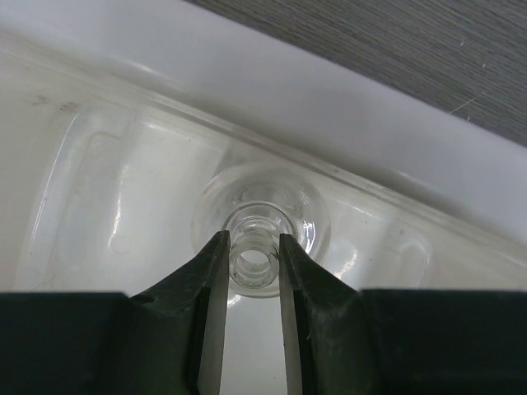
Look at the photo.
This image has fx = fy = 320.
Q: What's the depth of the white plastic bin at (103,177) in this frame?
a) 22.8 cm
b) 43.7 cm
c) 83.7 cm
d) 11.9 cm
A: a
